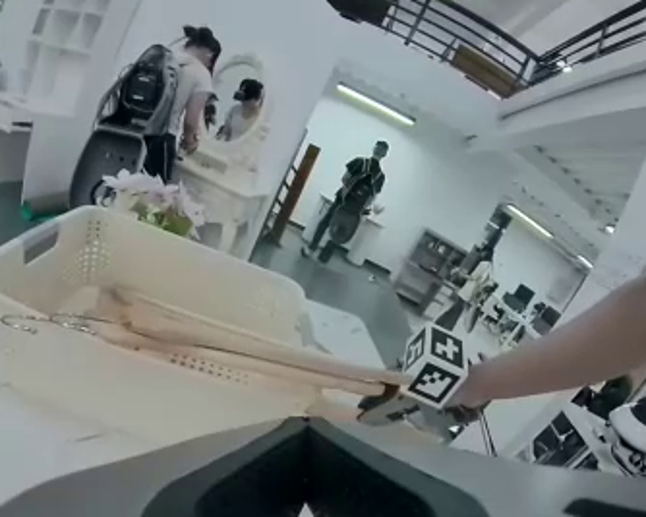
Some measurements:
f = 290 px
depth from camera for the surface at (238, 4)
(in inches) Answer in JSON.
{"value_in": 65.8}
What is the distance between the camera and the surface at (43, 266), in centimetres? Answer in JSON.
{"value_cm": 27.3}
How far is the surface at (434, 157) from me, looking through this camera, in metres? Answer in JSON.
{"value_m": 4.187}
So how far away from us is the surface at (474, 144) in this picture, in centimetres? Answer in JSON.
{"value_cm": 389.5}
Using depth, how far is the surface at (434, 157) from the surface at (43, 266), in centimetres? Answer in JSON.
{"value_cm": 465.5}
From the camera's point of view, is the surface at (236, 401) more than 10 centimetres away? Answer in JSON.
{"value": true}
